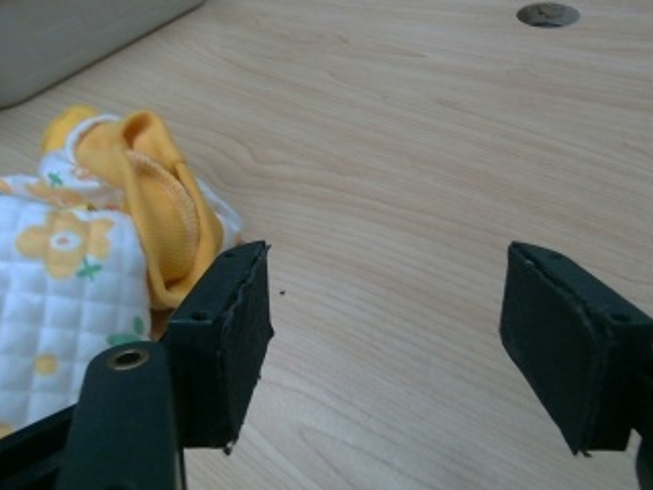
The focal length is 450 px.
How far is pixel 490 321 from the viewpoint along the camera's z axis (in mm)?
183

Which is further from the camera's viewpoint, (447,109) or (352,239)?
(447,109)

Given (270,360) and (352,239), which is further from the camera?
(352,239)

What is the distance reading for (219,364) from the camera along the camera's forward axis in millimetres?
70

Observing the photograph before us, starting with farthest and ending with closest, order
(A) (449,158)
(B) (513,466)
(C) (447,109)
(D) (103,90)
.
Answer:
1. (D) (103,90)
2. (C) (447,109)
3. (A) (449,158)
4. (B) (513,466)

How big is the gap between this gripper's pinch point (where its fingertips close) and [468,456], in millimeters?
84

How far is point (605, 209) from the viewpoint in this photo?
21.4 cm

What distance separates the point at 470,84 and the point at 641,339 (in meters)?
0.28

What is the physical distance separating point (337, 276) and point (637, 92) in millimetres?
234

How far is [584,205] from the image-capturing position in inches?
8.59

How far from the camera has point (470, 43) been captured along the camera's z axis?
0.34 meters

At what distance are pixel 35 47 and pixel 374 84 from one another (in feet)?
0.89

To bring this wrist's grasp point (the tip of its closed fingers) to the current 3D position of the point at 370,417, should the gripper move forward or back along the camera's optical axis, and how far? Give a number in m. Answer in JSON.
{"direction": "forward", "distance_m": 0.053}

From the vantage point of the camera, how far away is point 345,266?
0.699 feet

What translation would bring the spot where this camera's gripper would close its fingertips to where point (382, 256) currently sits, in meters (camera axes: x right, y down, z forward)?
(0.013, -0.001, 0.103)

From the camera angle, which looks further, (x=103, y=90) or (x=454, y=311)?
(x=103, y=90)

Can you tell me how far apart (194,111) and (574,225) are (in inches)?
10.37

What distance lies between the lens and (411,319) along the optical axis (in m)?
0.19

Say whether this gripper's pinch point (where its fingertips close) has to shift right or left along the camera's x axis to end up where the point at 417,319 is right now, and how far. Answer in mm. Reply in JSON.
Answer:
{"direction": "right", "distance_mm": 25}

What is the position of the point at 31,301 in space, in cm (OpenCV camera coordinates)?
(-9.8, 1.9, 15.2)

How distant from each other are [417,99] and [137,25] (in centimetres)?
28.5

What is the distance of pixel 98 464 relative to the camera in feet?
0.16

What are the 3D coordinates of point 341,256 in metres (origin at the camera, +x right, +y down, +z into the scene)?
(0.008, 0.006, 0.218)

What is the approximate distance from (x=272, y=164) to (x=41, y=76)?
9.47 inches

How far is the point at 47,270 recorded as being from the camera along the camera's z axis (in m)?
0.16

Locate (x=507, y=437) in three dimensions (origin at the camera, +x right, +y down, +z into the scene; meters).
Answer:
(0.064, 0.068, 0.152)

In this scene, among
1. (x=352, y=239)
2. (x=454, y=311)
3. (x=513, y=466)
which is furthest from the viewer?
(x=352, y=239)
